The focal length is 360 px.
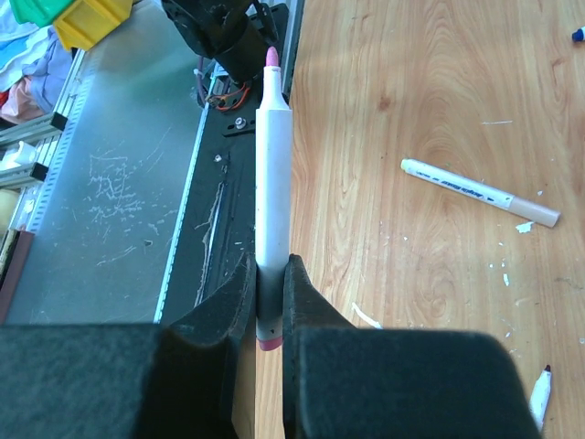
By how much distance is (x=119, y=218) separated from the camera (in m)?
0.502

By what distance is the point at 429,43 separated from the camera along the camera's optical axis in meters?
0.357

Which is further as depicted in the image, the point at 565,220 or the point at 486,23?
the point at 486,23

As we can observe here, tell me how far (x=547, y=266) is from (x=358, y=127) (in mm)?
204

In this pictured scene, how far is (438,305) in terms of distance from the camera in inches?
10.62

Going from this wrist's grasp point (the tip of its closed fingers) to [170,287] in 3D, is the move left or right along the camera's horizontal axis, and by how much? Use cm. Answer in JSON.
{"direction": "left", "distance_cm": 13.0}

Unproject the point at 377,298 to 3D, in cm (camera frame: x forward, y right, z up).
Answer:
(29.4, 7.3, -6.7)

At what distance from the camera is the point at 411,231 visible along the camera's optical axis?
0.982 feet

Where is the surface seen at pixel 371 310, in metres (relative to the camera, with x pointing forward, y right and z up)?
(0.293, 0.067, -0.077)

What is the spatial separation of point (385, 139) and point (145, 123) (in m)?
0.389

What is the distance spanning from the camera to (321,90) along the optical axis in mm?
405

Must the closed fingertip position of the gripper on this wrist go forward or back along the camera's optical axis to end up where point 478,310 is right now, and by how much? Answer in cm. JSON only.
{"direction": "forward", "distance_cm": 10.7}

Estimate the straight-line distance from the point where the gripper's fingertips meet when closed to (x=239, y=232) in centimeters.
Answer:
24.4

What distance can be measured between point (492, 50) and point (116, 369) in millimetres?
388

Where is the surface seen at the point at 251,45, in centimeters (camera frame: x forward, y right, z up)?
(40.9, -4.4, 19.8)

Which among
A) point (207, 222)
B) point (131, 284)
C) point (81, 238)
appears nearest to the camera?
point (207, 222)

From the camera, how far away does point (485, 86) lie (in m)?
0.312

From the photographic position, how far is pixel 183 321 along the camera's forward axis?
8.0cm

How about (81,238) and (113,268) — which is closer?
(113,268)

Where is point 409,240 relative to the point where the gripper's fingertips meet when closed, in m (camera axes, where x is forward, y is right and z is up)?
(0.149, 0.107, 0.000)

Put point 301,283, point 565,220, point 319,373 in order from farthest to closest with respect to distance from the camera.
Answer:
point 565,220, point 301,283, point 319,373

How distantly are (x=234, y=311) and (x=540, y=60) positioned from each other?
344mm

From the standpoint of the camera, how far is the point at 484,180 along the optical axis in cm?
28.5

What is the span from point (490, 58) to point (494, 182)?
12.3 cm

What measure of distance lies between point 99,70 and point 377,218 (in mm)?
678

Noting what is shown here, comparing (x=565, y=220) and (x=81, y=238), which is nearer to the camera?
(x=565, y=220)

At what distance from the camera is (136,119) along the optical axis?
1.886 ft
